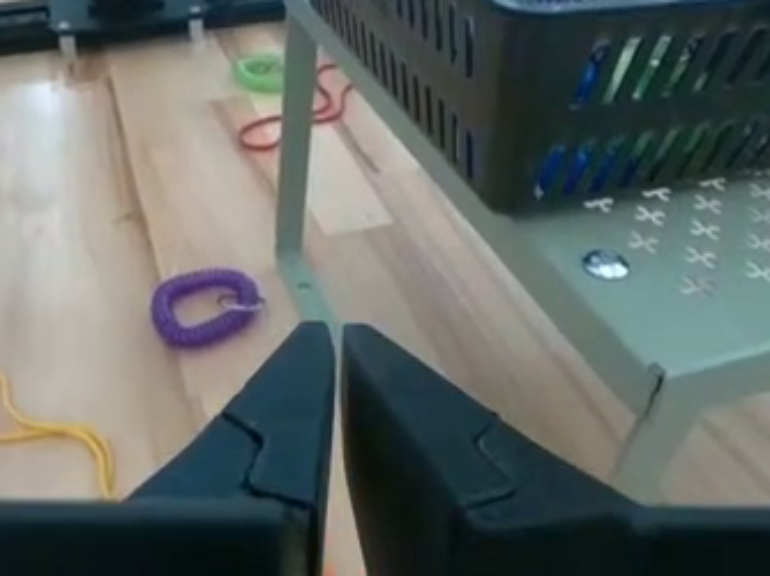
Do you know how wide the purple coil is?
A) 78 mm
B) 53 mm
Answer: B
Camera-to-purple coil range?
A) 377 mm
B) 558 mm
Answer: A
